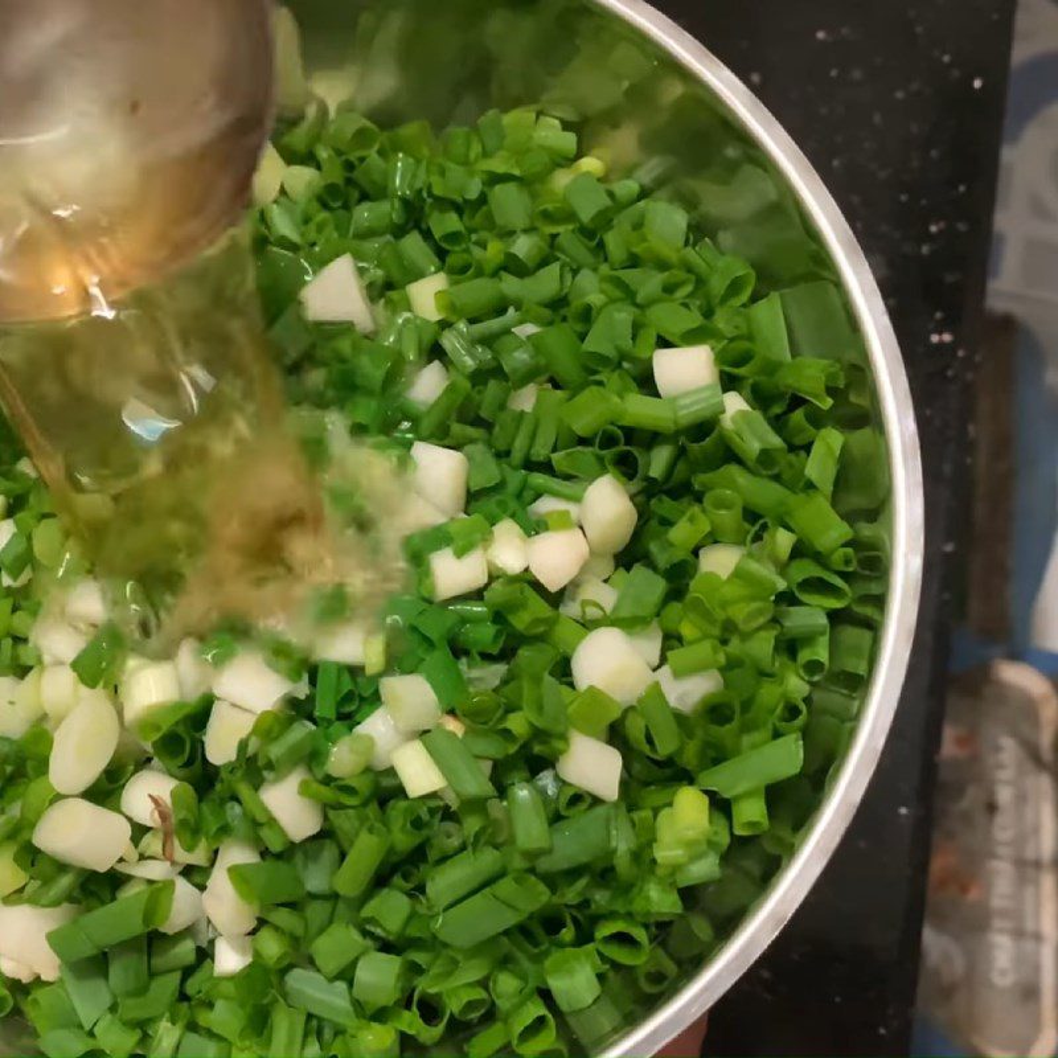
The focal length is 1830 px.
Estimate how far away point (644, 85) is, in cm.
33.4
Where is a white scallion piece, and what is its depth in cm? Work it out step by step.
Pixel: (83, 745)
Edge pixels: (60, 792), (106, 698)
Size in the image = √((106 − 60)² + (792 − 698)²) = 105 px
Real size ≈ 1.8 cm
Depth = focal length × real size ÷ size in the image = 1830 × 1.8 ÷ 105 = 31.4 cm
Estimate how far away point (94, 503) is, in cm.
33.5
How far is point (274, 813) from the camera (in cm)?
31.0
